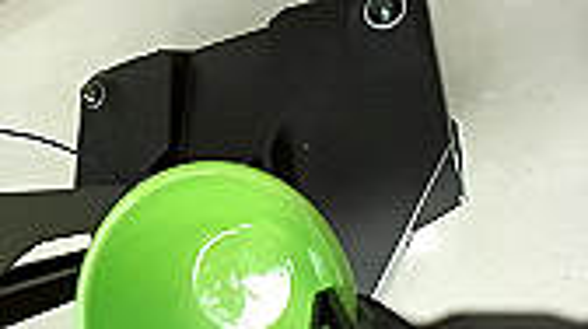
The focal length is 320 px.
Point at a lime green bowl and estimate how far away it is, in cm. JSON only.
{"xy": [215, 253], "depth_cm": 17.9}
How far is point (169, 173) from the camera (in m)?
0.150
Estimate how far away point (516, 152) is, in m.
0.613
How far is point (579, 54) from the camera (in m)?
0.585
